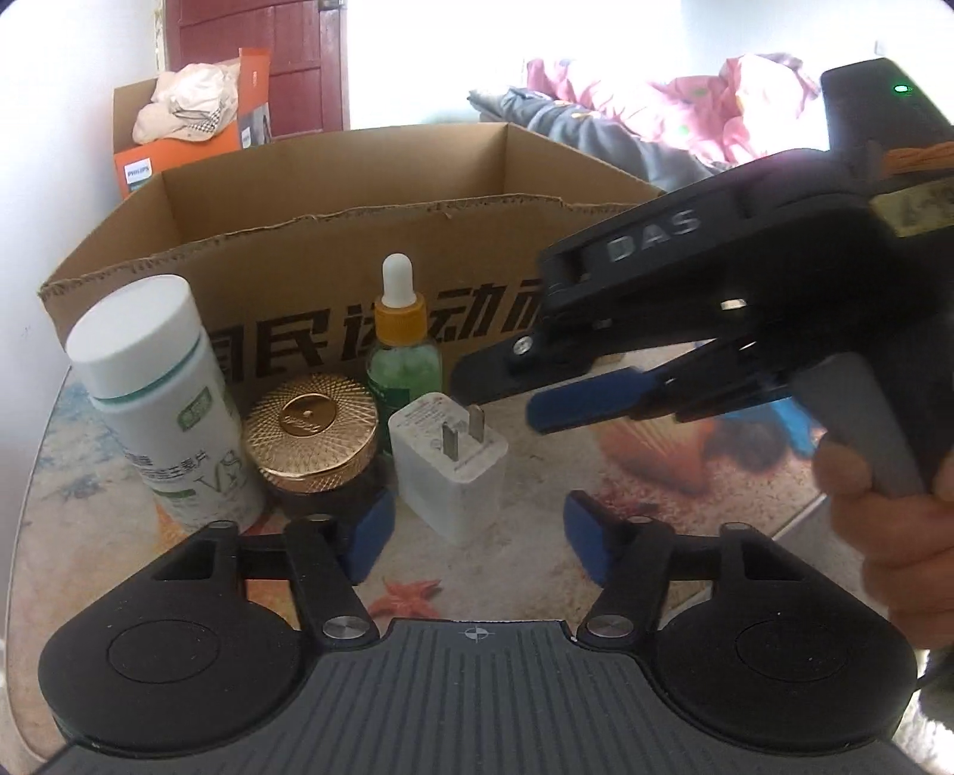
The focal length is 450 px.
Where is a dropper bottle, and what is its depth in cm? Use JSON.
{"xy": [405, 372], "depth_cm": 17.4}
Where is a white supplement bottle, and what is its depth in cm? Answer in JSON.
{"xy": [141, 353], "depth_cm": 10.4}
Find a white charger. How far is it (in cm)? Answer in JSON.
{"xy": [448, 458], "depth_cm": 15.2}
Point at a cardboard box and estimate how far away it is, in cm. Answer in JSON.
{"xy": [137, 163], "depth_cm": 84.7}
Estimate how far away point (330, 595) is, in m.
0.069
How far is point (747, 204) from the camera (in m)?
0.072
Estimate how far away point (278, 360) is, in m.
0.183
